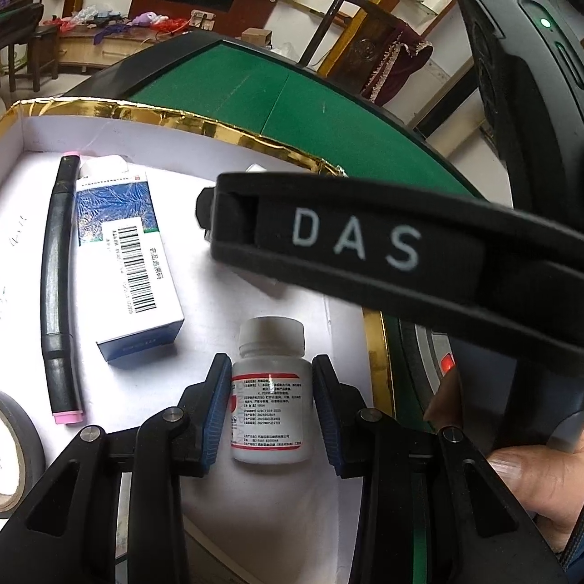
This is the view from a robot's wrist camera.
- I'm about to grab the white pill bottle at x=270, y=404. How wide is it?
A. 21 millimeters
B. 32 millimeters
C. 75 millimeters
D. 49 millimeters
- B
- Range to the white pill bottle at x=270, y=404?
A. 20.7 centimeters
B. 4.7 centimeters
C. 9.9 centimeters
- C
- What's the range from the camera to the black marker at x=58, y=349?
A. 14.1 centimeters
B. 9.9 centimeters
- B
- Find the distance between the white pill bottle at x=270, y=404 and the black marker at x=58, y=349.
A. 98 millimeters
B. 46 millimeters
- A
